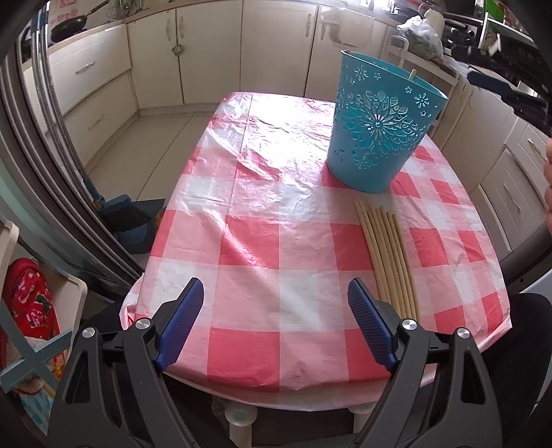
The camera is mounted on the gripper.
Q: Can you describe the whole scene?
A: A robot's dark gripper fingers reach in from the bottom of the view, over a covered table holding a teal container with a white floral pattern and several thin wooden sticks lying side by side. Pale cabinets and drawers line the room behind it, above a tiled floor. Other dark mechanical parts show at the left and upper right, and a red patterned item sits at the lower left.
Q: Could you estimate how far the spot at pixel 199,378 is from the camera? (in metres)
A: about 0.142 metres
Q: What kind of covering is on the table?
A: A red, pink and white checked cloth
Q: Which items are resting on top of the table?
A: A teal decorated container and a row of thin wooden sticks.
Q: which one closer to camera, the spot at pixel 296,177 or the spot at pixel 333,292?
A: the spot at pixel 333,292
Q: In the actual world, the pink-and-white checked tablecloth at pixel 262,221 is how far from the spot at pixel 333,292? (in metres)
A: about 0.112 metres
Q: what depth is the pink-and-white checked tablecloth at pixel 262,221 at
(in metres)
A: about 0.246 metres
